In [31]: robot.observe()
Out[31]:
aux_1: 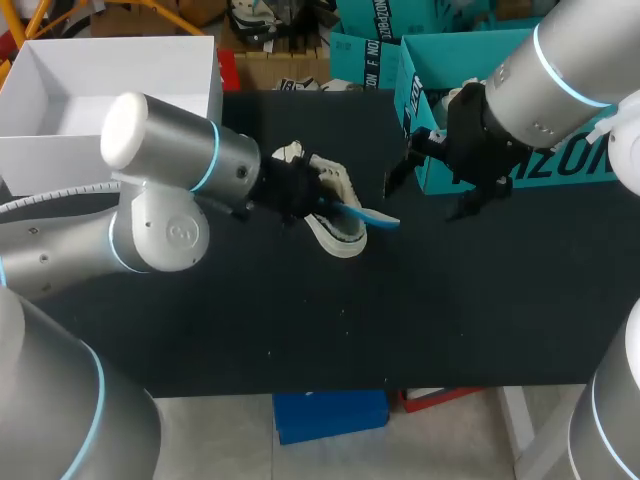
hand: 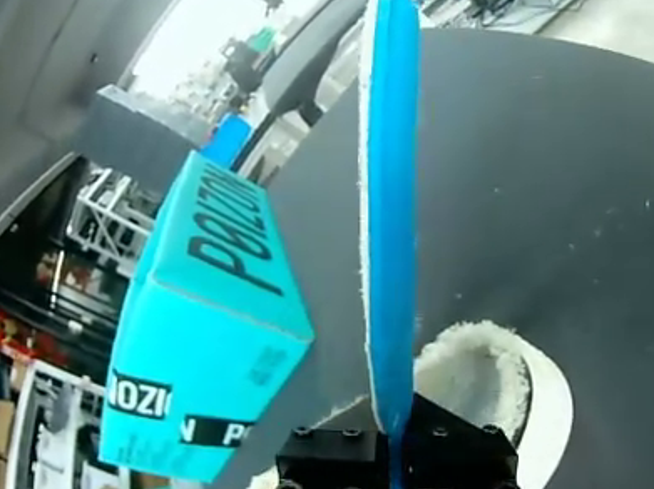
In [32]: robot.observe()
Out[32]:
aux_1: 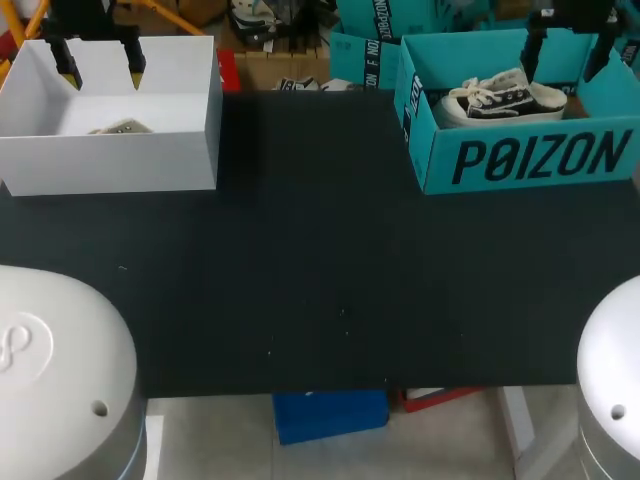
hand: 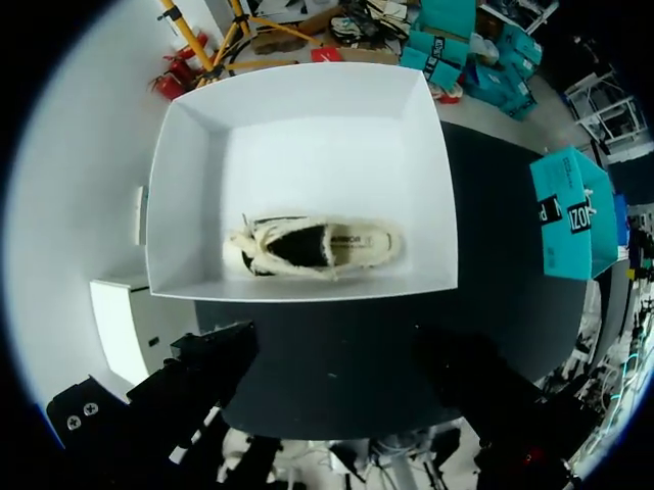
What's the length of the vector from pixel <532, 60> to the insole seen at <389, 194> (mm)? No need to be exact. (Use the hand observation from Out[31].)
about 291 mm

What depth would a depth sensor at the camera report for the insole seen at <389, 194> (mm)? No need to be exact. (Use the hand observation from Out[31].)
about 71 mm

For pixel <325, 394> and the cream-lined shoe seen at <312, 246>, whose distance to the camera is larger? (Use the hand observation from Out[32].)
pixel <325, 394>

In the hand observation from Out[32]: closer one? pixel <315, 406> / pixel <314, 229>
pixel <314, 229>

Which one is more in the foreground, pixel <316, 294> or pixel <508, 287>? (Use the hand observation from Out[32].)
pixel <316, 294>

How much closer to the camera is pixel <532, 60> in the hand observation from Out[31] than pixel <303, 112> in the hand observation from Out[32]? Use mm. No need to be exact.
76 mm

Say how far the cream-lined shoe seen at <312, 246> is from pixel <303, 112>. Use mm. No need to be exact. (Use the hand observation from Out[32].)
about 242 mm

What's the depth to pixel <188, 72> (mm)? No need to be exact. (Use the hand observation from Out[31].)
about 4703 mm

